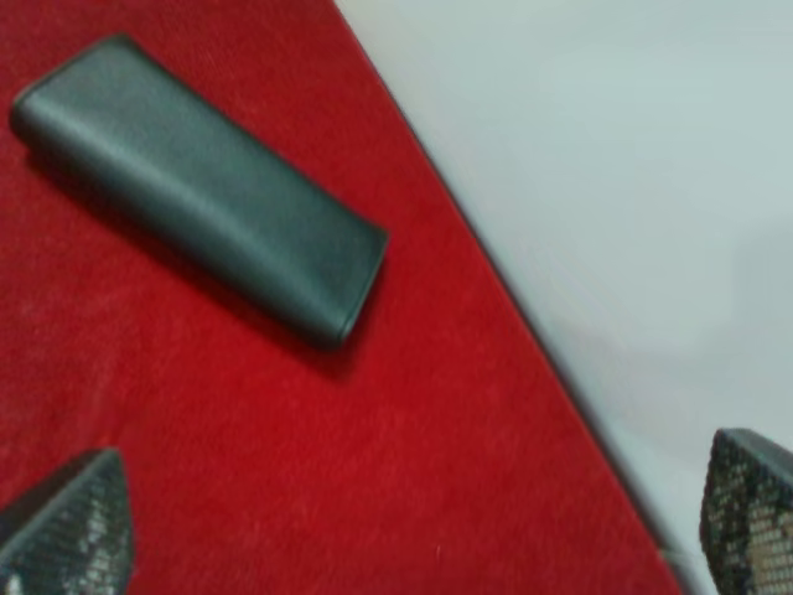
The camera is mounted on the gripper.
how far till the fingertips are even with the black case at pixel x=200, y=186
Options: 242 mm | 113 mm
242 mm

How much do the fingers need to go left or right to get in line with the black case at pixel x=200, y=186?
Options: 93 mm left | 93 mm right
93 mm left

